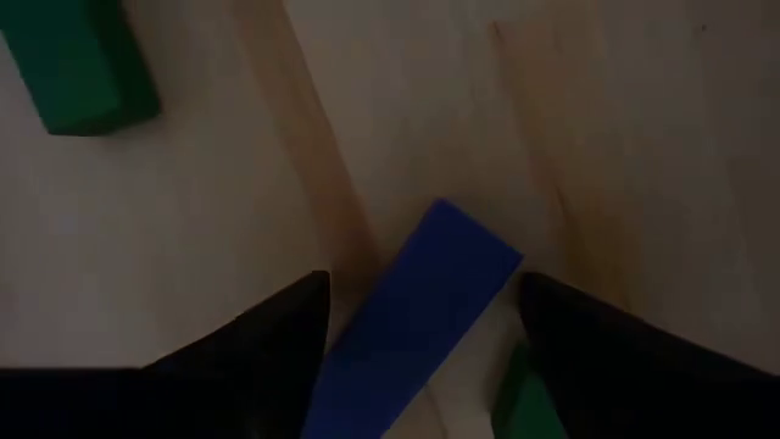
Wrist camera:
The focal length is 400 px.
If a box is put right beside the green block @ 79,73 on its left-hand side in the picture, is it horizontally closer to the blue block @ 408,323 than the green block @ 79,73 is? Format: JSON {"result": "no"}
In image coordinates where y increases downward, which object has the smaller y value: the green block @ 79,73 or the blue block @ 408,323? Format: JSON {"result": "the green block"}
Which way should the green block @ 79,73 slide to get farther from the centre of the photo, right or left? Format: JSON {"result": "left"}
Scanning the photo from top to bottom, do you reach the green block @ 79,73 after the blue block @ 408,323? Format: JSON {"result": "no"}
